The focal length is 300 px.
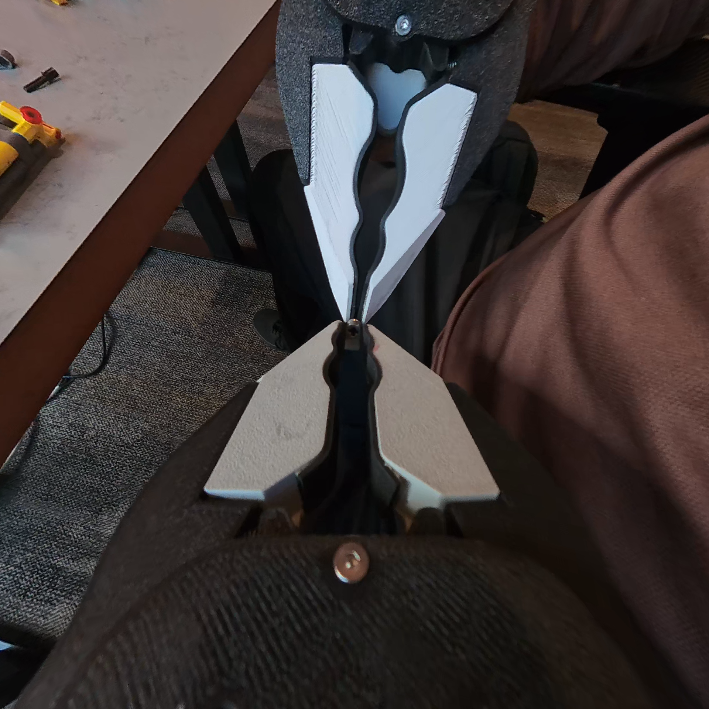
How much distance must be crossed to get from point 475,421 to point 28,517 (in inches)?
40.89

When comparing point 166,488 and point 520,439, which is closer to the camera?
point 166,488

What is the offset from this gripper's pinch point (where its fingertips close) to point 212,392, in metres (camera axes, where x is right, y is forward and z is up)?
(-0.388, 0.659, -0.118)

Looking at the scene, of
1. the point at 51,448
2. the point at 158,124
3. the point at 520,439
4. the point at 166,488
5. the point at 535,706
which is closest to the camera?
the point at 535,706

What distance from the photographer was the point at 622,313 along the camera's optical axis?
0.106 meters

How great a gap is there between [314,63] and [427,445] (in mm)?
143

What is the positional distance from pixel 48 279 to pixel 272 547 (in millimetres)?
167

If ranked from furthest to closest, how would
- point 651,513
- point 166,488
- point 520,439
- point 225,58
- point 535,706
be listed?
point 225,58, point 520,439, point 651,513, point 166,488, point 535,706

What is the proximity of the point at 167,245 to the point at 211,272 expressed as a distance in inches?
7.15

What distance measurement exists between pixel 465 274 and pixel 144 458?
0.847 metres

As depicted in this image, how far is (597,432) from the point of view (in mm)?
104

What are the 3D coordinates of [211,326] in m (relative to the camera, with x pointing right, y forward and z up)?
(-0.428, 0.892, 0.082)

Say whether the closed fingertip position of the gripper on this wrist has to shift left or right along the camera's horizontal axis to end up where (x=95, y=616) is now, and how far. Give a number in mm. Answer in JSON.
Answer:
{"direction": "left", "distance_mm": 41}

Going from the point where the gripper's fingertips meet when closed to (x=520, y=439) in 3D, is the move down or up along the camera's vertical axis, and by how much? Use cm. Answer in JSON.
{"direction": "down", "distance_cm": 5.3}

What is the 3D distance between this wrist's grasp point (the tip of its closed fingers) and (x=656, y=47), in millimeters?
326

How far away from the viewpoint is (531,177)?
2.133 feet

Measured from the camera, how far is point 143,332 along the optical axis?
87.6cm

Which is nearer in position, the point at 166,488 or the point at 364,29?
the point at 166,488

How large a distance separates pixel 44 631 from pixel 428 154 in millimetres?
1032

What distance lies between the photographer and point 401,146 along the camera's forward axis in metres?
0.120

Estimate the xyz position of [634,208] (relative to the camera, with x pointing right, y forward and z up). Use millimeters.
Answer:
(116, 123, 61)

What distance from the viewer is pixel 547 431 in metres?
0.122

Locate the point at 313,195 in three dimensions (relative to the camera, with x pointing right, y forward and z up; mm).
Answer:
(-18, 127, 68)

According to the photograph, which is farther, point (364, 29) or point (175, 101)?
point (175, 101)

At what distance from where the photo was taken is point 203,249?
98.2cm

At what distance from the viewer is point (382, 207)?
271 millimetres

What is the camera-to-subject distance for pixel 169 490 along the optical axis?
64mm
